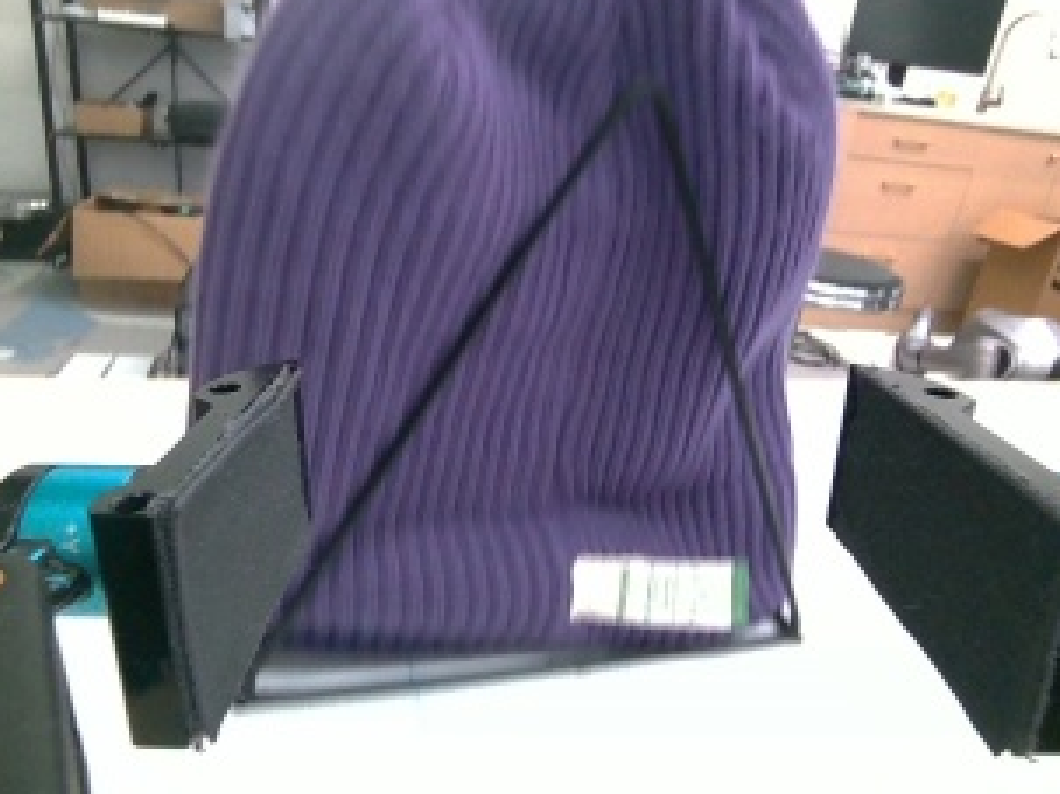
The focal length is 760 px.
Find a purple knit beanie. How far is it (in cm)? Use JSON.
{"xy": [561, 529], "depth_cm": 24.0}
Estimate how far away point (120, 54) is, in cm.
283.8
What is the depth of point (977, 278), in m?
3.00
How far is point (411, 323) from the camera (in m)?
0.19
